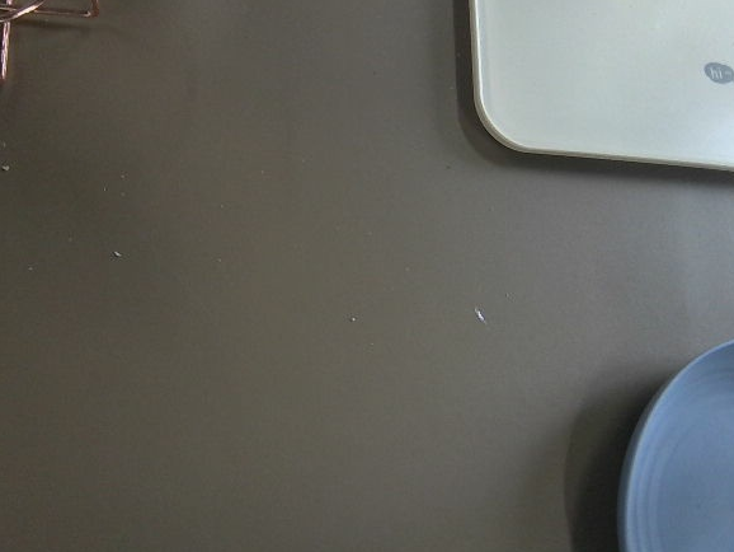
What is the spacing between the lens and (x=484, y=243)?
357 mm

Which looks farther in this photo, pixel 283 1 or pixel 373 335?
pixel 283 1

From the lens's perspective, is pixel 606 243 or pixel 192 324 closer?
pixel 192 324

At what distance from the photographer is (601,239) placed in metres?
0.38

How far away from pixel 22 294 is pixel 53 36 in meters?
0.14

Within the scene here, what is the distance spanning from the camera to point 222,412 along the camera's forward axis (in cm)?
30.1

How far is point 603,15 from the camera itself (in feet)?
1.35

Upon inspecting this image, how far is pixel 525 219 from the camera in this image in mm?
368

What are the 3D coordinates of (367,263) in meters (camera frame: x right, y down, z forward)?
(0.000, -0.007, 0.335)

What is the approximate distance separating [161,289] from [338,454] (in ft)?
0.41

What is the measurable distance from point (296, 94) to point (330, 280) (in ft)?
0.36

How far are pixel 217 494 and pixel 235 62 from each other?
0.765 ft

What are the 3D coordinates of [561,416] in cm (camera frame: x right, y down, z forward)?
(11.5, 8.3, 35.1)

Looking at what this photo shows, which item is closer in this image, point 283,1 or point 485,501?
point 485,501

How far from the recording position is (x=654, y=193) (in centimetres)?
39.8

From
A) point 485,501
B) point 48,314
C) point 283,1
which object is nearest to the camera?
point 48,314

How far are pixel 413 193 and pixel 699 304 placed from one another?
20.8 centimetres

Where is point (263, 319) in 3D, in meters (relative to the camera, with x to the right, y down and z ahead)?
(-0.055, 0.023, 0.314)

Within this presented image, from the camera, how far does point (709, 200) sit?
41.0cm

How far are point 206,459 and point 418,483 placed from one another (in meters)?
0.11

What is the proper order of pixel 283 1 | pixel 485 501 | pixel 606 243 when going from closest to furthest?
pixel 485 501 < pixel 283 1 < pixel 606 243

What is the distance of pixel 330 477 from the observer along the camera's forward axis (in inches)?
12.18

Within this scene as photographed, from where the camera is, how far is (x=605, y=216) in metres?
0.38
